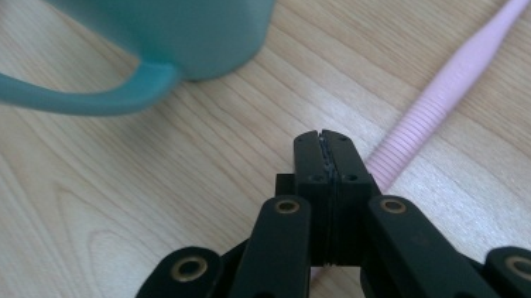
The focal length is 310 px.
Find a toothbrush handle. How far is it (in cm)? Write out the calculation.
Pixel: (465, 67)
Edges: (448, 62), (473, 82)
Size in the image = √((473 − 448)² + (82 − 62)²) = 32 px
Physical size ≈ 1.3 cm
Distance from the camera = focal length × physical size / size in the image = 310 × 1.3 / 32 = 12.6 cm
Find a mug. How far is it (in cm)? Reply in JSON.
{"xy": [184, 17], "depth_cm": 9.5}
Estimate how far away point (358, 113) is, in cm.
12.7
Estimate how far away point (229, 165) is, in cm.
12.9
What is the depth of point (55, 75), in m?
0.155
